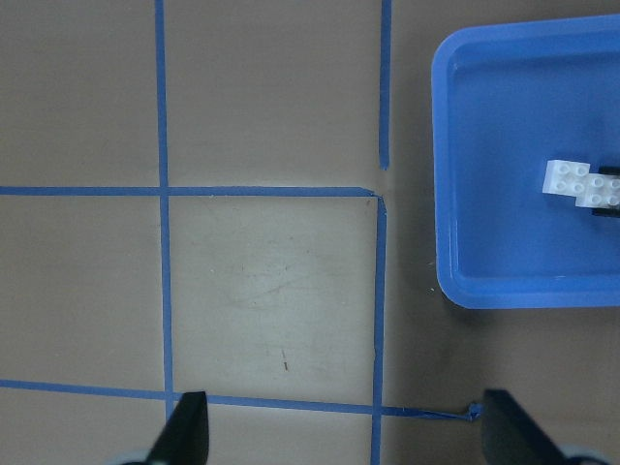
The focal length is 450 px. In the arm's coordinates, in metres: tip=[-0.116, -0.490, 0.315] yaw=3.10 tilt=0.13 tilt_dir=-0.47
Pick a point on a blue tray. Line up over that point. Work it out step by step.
Blue tray: pixel (526, 92)
Going straight down, the gripper lands at: (363, 269)
Error right in the picture ≈ 0.162 m
Error up in the picture ≈ 0.176 m
Picture right, in the arm's axes = (cos(yaw), sin(yaw)) = (cos(3.10), sin(3.10)) = (-0.999, 0.042)
Picture up, in the arm's axes = (-sin(yaw), cos(yaw)) = (-0.042, -0.999)
Move = error right · picture right + error up · picture up = 0.162 · (-0.999, 0.042) + 0.176 · (-0.042, -0.999) = (-0.169, -0.169) m
Target = tip + move = (-0.116, -0.490) + (-0.169, -0.169) = (-0.285, -0.659) m
Distance to move = √((-0.169)² + (-0.169)²) = 0.239 m
Lined up already (within 0.02 m)? 0.239 ≥ 0.02, so no
